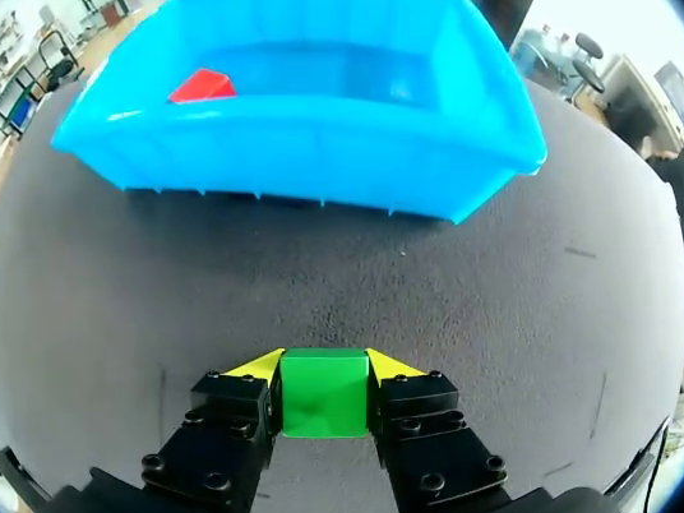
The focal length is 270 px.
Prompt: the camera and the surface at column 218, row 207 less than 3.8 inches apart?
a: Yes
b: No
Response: b

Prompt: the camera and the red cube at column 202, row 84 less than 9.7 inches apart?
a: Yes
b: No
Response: a

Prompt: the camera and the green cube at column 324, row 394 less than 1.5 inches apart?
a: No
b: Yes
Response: a

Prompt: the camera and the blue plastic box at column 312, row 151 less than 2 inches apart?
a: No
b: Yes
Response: a

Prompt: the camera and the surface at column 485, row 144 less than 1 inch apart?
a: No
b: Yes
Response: a

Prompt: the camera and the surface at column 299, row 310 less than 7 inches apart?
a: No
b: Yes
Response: b

